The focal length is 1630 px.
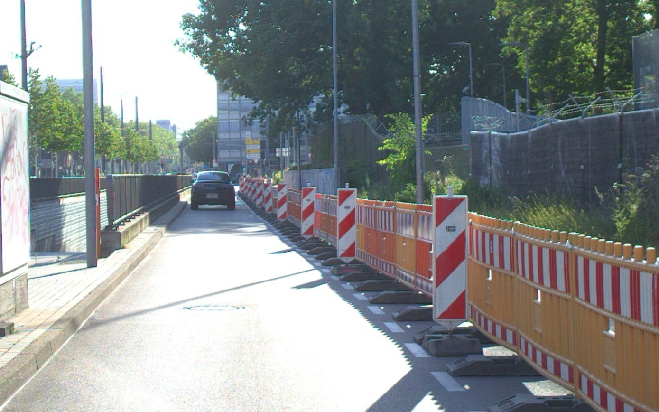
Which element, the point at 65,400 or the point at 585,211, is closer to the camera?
the point at 65,400

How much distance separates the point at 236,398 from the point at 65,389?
1287 millimetres

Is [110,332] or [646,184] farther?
[646,184]

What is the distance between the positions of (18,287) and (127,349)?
1.32 m

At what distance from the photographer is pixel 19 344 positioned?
13.1 m

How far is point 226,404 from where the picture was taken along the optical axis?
424 inches

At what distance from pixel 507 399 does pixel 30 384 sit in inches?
128

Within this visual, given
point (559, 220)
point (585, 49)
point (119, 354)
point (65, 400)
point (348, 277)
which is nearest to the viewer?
point (65, 400)

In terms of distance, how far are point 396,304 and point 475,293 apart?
4911 millimetres

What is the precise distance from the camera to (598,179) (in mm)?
28779

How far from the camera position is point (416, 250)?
1998 centimetres

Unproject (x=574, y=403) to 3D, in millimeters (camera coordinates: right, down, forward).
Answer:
(1620, 1295, 10818)

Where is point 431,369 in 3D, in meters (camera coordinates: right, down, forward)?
(0.80, 1.27, 12.74)

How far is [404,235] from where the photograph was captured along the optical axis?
21.0m

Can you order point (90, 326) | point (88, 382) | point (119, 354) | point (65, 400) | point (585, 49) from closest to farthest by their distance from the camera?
point (65, 400)
point (88, 382)
point (119, 354)
point (90, 326)
point (585, 49)

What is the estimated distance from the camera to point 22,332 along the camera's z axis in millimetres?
13541

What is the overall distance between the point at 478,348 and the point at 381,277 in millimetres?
9322

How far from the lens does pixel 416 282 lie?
20.0 metres

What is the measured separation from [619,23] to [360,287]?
171 feet

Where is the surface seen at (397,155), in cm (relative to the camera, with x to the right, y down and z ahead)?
(260, -188, 6173)

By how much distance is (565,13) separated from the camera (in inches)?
2699

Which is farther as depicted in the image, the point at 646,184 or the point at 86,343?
the point at 646,184

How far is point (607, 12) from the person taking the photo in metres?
68.7
